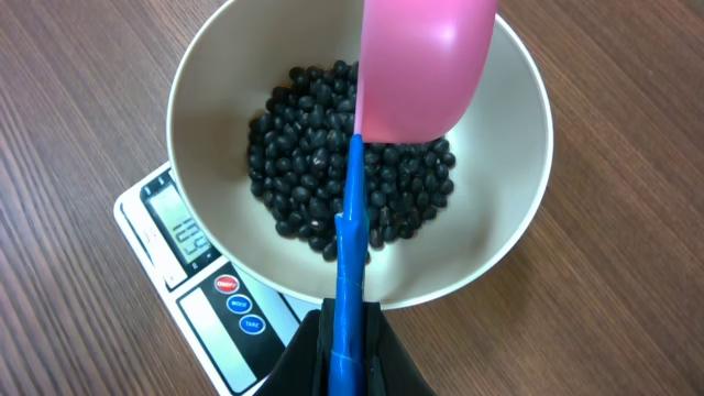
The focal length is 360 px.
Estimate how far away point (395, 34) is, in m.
0.106
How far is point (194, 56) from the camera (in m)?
0.160
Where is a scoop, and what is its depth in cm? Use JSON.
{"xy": [426, 37], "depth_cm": 10.5}
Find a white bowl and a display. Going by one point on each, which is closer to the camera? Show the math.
White bowl: at (265, 36), depth ~ 18.9 cm
Display: at (189, 240), depth ~ 22.2 cm
Depths: 18.9 < 22.2
Closer: white bowl
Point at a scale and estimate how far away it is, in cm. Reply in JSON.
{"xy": [238, 319], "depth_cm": 20.9}
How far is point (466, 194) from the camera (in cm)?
20.0
